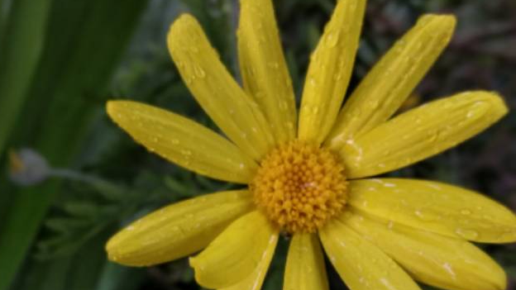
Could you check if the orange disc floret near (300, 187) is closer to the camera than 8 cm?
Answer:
No
